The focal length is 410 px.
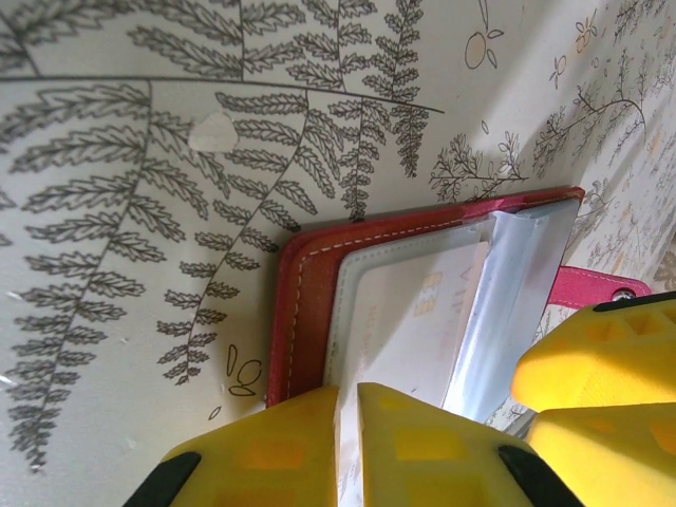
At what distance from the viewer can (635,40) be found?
16.7 centimetres

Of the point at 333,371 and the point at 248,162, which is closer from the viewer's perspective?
the point at 248,162

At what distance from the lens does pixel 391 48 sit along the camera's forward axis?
7.7 cm

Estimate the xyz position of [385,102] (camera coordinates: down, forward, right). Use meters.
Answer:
(-0.030, 0.081, 0.009)

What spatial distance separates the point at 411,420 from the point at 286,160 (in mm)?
50

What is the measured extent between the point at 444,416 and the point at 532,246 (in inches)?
3.46

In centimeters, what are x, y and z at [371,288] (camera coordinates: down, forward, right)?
(0.8, 8.9, 0.6)

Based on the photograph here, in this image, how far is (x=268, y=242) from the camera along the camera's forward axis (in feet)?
0.242

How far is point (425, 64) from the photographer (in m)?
0.085

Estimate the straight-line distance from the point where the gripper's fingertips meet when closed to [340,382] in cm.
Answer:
0.5

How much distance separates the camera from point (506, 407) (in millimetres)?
246

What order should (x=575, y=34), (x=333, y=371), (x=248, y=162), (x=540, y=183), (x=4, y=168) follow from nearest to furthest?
(x=4, y=168) < (x=248, y=162) < (x=333, y=371) < (x=575, y=34) < (x=540, y=183)

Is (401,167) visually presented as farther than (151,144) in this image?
Yes

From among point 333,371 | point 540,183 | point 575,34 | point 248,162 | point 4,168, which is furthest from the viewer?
point 540,183

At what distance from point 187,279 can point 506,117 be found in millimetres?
98

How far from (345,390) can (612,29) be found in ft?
0.511

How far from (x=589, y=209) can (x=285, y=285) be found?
20.0cm

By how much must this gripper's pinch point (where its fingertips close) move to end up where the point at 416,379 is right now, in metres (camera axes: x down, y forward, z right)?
(0.003, 0.028, 0.020)

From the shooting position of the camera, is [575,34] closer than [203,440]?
No

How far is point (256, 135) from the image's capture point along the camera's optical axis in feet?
0.211

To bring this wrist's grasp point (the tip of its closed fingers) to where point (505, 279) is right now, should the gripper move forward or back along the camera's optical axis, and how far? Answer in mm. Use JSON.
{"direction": "forward", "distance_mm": 46}

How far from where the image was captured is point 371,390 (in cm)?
8.5

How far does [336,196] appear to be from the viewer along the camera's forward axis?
81 millimetres

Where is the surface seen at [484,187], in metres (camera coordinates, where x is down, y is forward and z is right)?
(-0.020, 0.122, 0.043)

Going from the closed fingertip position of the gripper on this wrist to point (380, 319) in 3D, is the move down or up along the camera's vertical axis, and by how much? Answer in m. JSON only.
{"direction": "up", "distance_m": 0.019}

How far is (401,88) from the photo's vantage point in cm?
8.3

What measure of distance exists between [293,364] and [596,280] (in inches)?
7.04
